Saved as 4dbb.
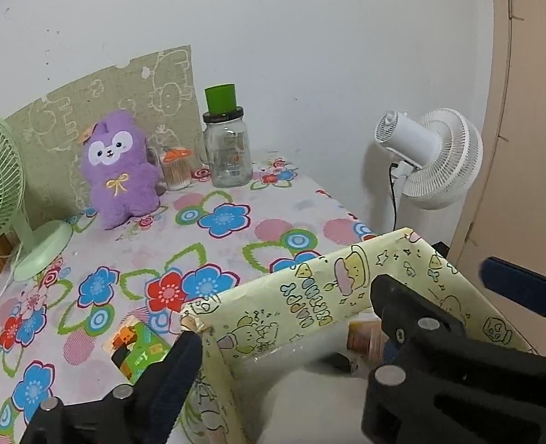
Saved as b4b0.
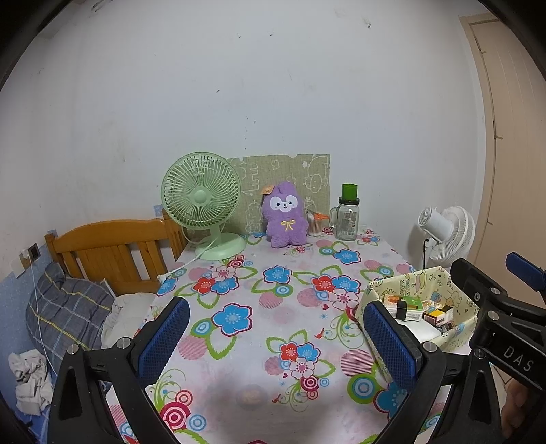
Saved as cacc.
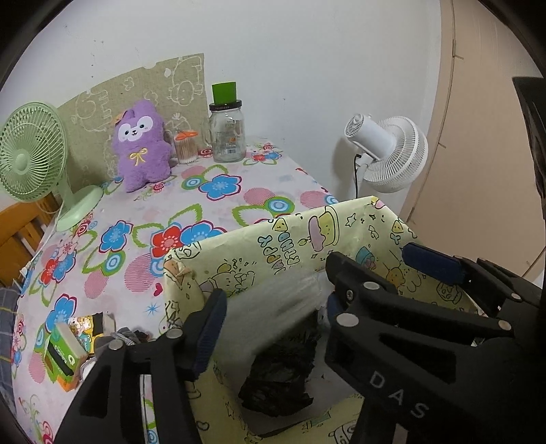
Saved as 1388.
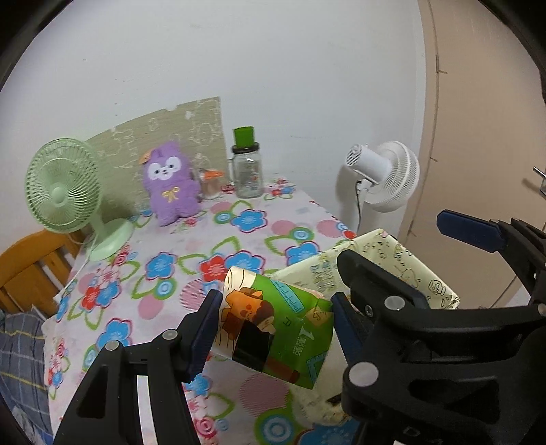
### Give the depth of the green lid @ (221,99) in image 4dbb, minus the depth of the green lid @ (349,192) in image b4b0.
-193 mm

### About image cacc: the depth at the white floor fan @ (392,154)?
549 mm

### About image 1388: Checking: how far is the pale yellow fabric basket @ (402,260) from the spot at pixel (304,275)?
130 mm

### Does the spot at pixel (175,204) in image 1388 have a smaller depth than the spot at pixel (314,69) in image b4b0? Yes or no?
Yes

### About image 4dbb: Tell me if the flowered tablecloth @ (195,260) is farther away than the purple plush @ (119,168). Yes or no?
No

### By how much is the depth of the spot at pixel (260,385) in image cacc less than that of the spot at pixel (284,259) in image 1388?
246 mm

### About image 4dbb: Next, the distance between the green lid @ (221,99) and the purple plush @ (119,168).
211 mm

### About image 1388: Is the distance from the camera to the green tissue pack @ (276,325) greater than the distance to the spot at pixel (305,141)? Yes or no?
No

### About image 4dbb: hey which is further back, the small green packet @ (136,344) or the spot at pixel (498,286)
The small green packet @ (136,344)

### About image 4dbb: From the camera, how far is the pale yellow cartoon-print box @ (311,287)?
203 mm

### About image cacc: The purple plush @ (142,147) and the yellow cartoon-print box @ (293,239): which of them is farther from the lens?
The purple plush

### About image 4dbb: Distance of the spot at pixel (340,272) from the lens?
207 mm

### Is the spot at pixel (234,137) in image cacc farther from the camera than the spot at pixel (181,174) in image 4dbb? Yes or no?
No

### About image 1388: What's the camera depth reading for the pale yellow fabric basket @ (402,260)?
232 mm

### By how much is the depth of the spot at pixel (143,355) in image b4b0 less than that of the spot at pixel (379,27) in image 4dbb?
523 mm

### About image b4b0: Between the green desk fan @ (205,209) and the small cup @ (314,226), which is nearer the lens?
The green desk fan

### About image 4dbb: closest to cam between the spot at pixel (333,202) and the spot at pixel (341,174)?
The spot at pixel (333,202)

